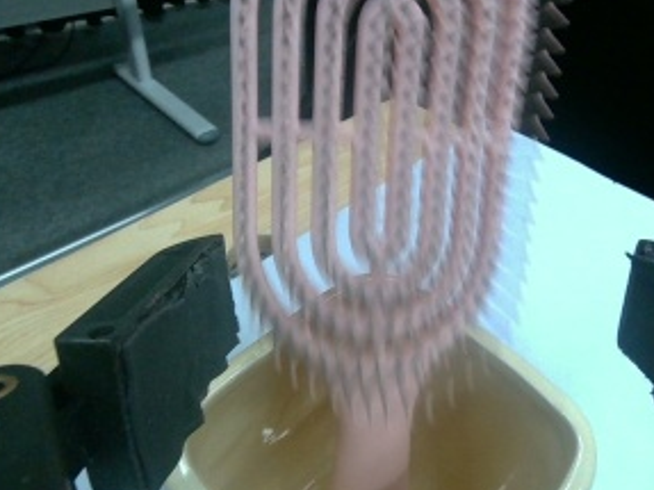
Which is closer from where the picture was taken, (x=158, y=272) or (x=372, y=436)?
(x=158, y=272)

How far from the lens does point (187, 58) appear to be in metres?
1.93

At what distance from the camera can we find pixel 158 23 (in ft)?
6.96

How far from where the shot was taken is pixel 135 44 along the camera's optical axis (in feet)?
5.30

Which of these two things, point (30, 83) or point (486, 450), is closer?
point (486, 450)

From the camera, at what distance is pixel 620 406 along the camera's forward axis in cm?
24.0

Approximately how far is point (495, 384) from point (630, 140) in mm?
531

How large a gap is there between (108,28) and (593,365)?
7.329 feet

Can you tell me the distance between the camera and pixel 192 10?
224.9 cm

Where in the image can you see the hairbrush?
(388, 181)

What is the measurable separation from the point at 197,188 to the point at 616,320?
124.6cm

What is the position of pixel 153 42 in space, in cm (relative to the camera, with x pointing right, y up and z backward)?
(-66.5, 78.9, -200.7)

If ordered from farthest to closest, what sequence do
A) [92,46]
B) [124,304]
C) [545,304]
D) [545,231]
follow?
[92,46], [545,231], [545,304], [124,304]

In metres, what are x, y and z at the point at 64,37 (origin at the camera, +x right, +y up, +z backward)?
(-0.966, 0.773, -1.954)

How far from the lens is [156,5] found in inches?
85.68

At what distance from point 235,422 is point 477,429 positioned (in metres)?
0.07

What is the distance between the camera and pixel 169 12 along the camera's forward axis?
221.7 centimetres

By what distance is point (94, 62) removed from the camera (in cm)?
183.9
